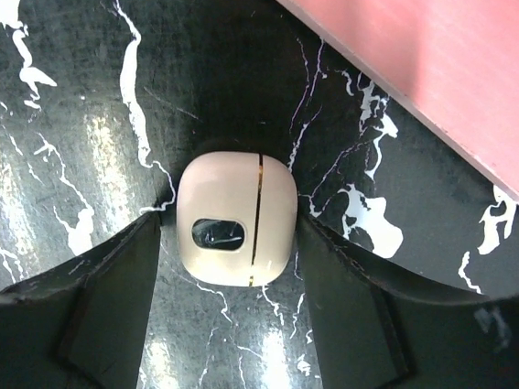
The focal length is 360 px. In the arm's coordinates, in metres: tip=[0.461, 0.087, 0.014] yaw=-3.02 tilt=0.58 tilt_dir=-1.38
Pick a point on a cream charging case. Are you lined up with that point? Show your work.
Cream charging case: pixel (237, 197)
Going straight down, the gripper lands at: (225, 219)
Gap right in the image: about 0.005 m
Gap up in the image: about 0.018 m
Image right, in the arm's axes = (cos(yaw), sin(yaw)) = (cos(-3.02), sin(-3.02)) = (-0.993, -0.121)
Image up, in the arm's axes = (-sin(yaw), cos(yaw)) = (0.121, -0.993)
Move = gap right * image right + gap up * image up = 0.005 * (-0.993, -0.121) + 0.018 * (0.121, -0.993) = (-0.003, -0.018) m
New position = tip + move = (0.461, 0.087) + (-0.003, -0.018) = (0.458, 0.069) m
Length of the move = sqrt((-0.003)^2 + (-0.018)^2) = 0.018 m
Lined up (within 0.02 m)? 0.018 < 0.02, so yes
